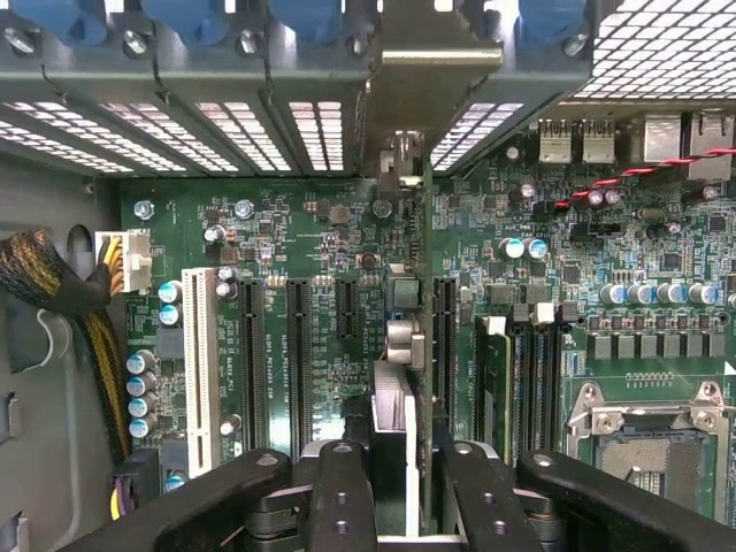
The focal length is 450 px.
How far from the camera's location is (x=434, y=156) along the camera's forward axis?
157 mm

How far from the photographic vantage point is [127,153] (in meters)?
0.14

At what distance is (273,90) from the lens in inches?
3.58

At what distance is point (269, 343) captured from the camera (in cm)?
19.4

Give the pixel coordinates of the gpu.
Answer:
(422, 265)

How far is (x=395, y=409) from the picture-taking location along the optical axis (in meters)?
0.12

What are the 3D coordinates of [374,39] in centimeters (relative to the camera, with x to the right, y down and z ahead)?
(0.1, -4.5, 8.3)

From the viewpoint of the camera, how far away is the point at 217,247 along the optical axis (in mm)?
192

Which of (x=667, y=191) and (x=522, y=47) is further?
(x=667, y=191)

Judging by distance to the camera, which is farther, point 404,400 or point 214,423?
point 214,423

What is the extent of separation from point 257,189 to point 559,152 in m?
0.12

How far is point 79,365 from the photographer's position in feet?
0.56

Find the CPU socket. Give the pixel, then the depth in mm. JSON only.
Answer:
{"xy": [650, 442], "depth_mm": 202}

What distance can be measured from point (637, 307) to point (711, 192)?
0.06 meters

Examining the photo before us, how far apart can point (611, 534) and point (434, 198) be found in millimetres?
139

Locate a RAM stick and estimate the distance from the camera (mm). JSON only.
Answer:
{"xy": [493, 381], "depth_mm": 180}

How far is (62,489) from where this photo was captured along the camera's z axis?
0.529 ft

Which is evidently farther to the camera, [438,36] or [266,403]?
[266,403]

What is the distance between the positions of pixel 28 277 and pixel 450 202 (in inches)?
5.93

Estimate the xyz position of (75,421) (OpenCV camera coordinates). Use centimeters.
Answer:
(-11.0, 5.3, 16.9)
